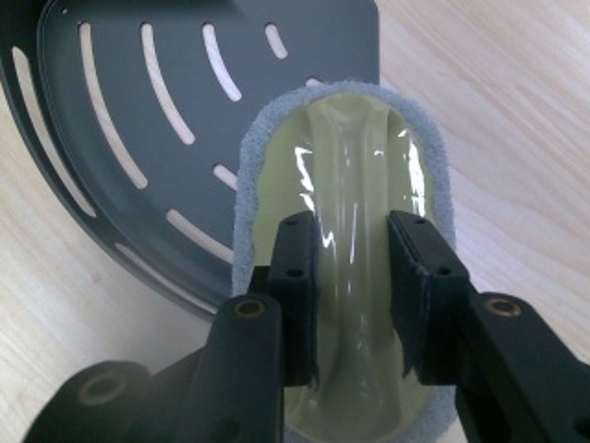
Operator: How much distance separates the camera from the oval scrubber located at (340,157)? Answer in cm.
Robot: 10.0
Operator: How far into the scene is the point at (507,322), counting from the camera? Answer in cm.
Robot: 6.4
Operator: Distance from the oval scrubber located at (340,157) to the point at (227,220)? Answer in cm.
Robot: 16.1
